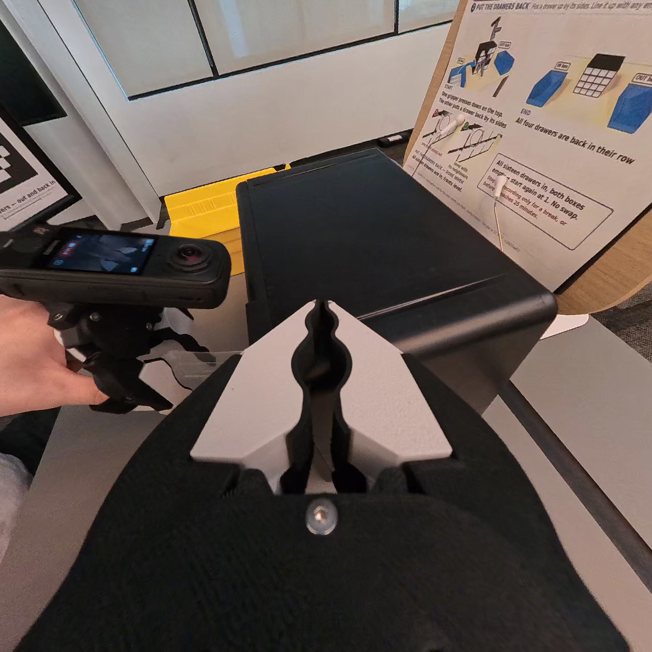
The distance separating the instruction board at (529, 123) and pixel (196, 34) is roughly two hundred eighty-seven centimetres.
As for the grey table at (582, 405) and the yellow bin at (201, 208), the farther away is the yellow bin.
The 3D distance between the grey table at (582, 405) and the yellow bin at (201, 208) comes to seventy-four centimetres.
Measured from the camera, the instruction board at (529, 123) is twenty-four centimetres away.
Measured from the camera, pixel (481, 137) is twenty-nine centimetres away.
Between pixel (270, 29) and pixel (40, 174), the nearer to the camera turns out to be pixel (40, 174).
